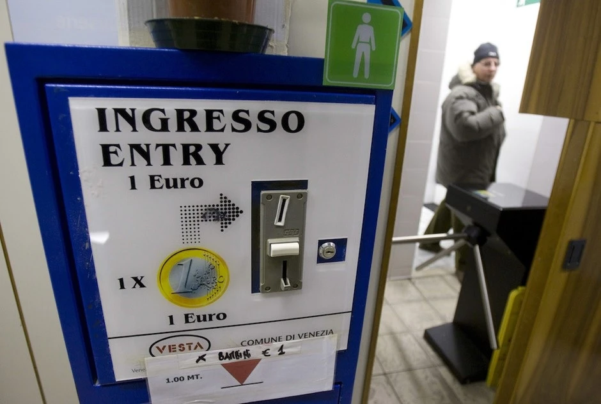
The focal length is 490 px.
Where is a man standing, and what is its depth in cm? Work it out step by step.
Pixel: (469, 138)
Opposite edges: (458, 276), (486, 43)
Apparent span = sqrt((486 - 458)^2 + (276 - 43)^2) = 235 px
Actual span: about 140.0 cm
Distance = focal length * actual span / apparent span = 490 * 140.0 / 235 = 291.9 cm
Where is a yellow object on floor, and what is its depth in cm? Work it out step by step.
Pixel: (505, 336)
Opposite edges: (491, 387), (520, 286)
Apparent span = sqrt((520 - 491)^2 + (387 - 286)^2) = 105 px
Actual span: about 40.2 cm
Distance = focal length * actual span / apparent span = 490 * 40.2 / 105 = 187.6 cm
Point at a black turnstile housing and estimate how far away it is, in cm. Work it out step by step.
Pixel: (499, 263)
Opposite edges: (458, 378), (512, 185)
Apparent span = sqrt((512 - 458)^2 + (378 - 185)^2) = 200 px
Actual span: about 91.4 cm
Distance = focal length * actual span / apparent span = 490 * 91.4 / 200 = 223.9 cm
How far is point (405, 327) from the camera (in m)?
2.692
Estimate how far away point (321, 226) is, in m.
1.137
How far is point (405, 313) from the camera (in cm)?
281.7
